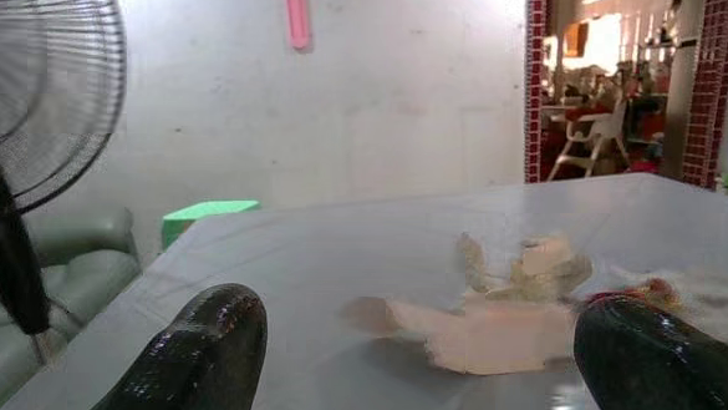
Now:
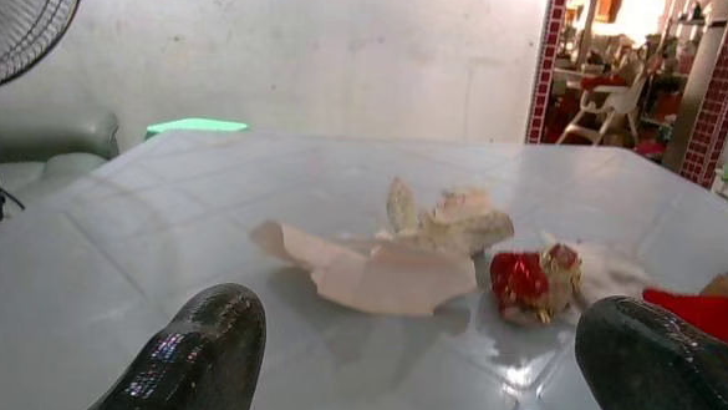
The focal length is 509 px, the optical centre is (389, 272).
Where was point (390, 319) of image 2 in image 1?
[508, 379]
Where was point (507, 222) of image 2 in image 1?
[587, 263]
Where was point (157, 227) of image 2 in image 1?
hidden
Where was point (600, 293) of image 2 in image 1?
[705, 321]
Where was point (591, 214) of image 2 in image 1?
[648, 242]
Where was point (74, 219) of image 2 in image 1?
[149, 320]
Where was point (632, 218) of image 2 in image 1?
[690, 240]
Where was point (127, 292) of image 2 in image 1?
hidden
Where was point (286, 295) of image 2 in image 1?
[394, 369]
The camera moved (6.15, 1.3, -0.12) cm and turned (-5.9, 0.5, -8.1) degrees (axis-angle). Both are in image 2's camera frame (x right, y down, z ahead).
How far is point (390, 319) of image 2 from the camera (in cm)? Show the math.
In image 1: (508, 379)
Lens distortion: small
Corrected for the turn = (508, 379) rotated by (5.9, -0.5, 8.1) degrees = (489, 340)
Shift in x = 489 - 390 = 99 px
Pixels from centre = 489 - 389 = 100 px
Depth = (focal length * move right - pixels from centre * move ahead) / shift = (509 * 6.15 - 100 * (-0.12)) / 99 = (3130.35 - (-12)) / 99 = 3142.35 / 99 = 31.7 cm
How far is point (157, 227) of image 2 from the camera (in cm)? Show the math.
In image 1: hidden, so can't triangulate
Depth: about 43.7 cm
